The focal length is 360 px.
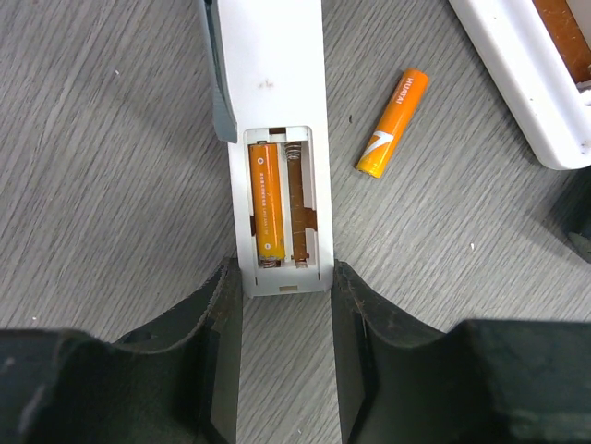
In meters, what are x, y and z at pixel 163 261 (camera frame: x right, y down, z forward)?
(-0.055, 0.015, 0.150)

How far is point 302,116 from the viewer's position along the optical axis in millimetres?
124

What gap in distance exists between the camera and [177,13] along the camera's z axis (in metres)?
0.135

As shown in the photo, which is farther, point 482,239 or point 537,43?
point 482,239

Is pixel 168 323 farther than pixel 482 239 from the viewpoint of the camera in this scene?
No

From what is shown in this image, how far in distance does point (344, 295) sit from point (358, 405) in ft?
0.101

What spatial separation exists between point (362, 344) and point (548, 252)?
0.132 metres

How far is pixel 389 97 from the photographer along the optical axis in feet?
0.477

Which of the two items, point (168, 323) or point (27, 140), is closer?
point (168, 323)

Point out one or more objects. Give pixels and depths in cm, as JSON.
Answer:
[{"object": "loose orange battery", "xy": [392, 125], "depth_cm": 13.8}]

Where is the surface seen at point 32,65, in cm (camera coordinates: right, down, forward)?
(-9.8, -5.9, 13.4)

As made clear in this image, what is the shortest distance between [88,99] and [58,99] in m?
0.011

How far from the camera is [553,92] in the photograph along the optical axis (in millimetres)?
130

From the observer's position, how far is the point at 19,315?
0.149 m

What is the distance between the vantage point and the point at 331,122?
0.145 m

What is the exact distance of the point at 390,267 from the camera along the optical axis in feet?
0.517

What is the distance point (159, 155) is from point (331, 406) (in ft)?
0.438

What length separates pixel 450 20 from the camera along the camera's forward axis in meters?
0.142
